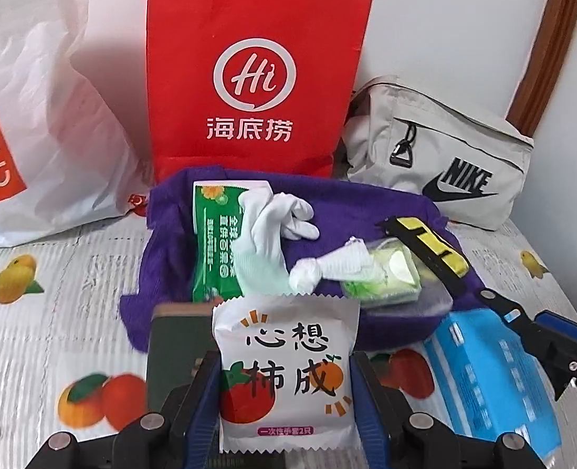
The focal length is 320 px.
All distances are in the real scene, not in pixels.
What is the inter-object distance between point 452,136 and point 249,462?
0.449 meters

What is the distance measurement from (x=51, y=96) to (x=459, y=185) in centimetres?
49.4

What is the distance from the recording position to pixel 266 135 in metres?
0.361

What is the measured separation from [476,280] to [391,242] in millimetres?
111

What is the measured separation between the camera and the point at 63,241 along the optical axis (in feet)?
0.984

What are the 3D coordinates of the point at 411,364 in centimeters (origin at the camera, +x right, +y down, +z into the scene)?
(11.5, 11.7, 26.7)

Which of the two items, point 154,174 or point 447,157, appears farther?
point 447,157

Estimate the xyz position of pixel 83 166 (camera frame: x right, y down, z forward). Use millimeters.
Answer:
(-197, -72, 263)

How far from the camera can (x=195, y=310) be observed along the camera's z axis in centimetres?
20.1

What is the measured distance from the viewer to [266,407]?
9.5 centimetres

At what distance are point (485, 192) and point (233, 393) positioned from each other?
1.570ft

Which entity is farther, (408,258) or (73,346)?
(408,258)

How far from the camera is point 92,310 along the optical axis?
9.74 inches

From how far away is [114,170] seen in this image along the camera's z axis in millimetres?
312

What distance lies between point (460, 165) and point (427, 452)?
438 mm

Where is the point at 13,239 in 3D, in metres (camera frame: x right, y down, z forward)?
(-0.311, -0.008, 0.269)

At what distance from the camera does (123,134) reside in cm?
32.1

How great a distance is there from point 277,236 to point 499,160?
0.386m

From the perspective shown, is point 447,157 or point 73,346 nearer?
point 73,346

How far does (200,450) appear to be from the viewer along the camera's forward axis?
2.76 inches

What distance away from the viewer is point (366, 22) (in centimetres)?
28.8

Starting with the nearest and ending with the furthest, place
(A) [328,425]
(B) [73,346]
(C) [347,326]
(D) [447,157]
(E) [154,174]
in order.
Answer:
(A) [328,425] < (C) [347,326] < (B) [73,346] < (E) [154,174] < (D) [447,157]

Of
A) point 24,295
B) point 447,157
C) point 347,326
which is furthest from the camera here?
point 447,157
